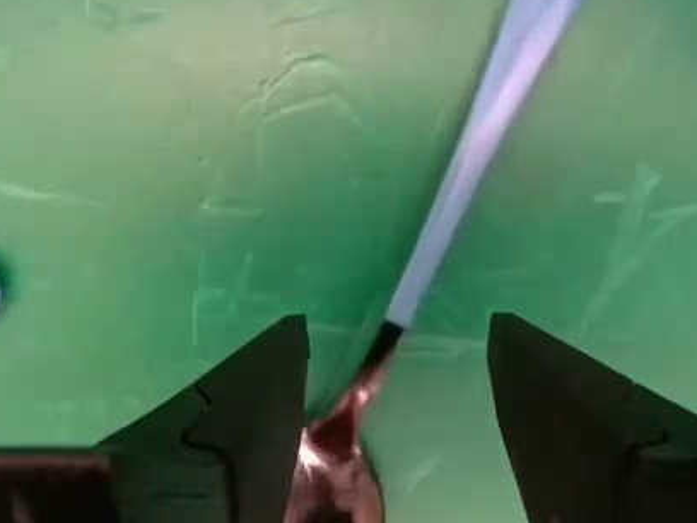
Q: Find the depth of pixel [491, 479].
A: 5.1 inches
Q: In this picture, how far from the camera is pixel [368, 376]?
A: 4.9 inches
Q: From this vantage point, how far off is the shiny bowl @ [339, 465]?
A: 5.0 inches
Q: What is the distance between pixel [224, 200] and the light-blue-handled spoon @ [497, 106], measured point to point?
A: 2.4 inches
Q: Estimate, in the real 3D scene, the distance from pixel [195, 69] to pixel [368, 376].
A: 3.0 inches
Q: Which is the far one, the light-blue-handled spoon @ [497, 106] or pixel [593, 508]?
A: the light-blue-handled spoon @ [497, 106]
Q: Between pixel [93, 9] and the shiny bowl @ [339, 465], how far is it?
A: 4.3 inches
